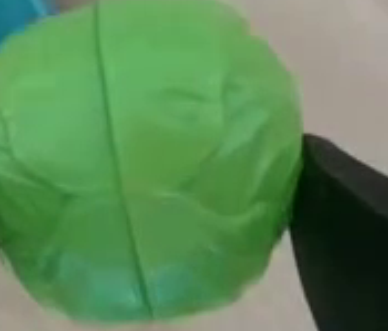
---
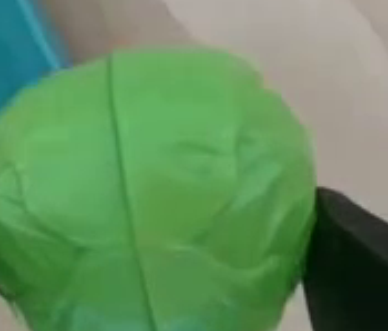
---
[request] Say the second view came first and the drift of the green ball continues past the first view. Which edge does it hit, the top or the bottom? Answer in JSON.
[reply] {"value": "the top"}
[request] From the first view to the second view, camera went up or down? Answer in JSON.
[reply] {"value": "up"}
